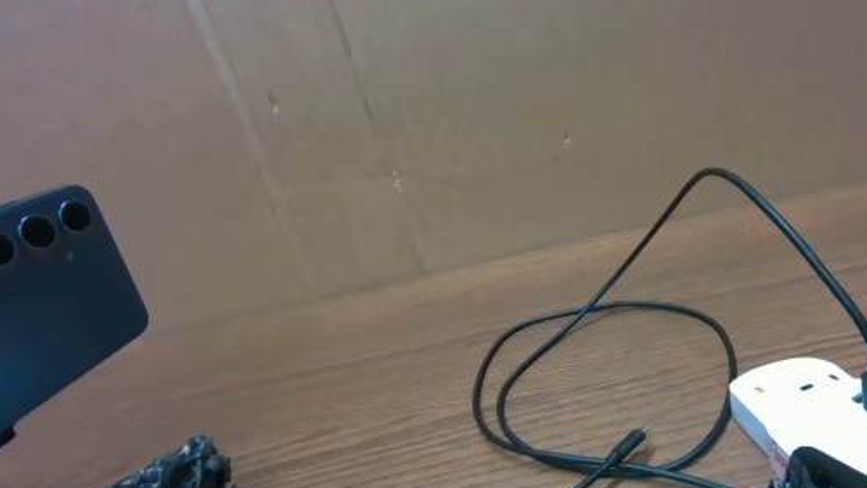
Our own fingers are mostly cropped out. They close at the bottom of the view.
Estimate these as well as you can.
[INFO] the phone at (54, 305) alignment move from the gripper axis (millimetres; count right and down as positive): [-189, 38]
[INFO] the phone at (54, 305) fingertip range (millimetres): 232
